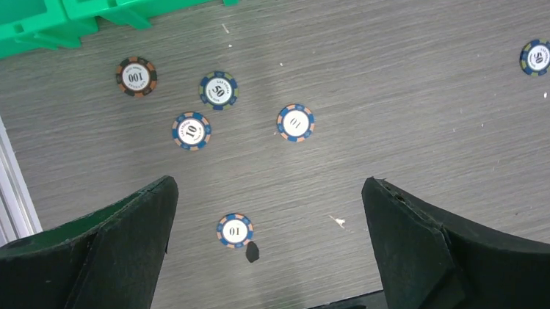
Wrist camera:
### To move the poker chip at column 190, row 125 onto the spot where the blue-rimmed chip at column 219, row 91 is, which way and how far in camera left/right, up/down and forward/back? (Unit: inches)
right: 1.2 in, up: 1.4 in and back: 0.1 in

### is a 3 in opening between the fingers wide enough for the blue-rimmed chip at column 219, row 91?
yep

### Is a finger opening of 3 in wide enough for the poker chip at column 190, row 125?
yep

